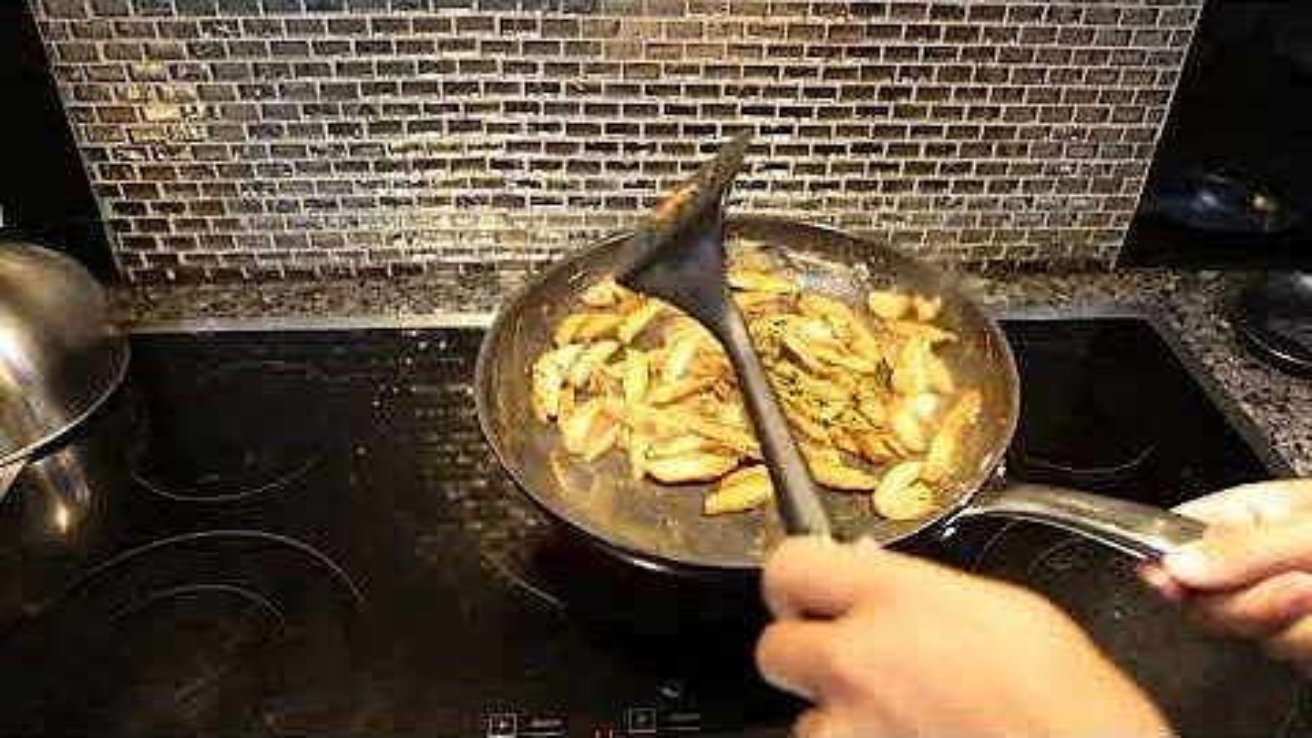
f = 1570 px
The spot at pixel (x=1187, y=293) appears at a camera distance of 1.139 meters.
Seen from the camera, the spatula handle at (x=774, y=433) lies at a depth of 0.819 meters.
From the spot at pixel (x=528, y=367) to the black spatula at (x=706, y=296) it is 0.176 meters.
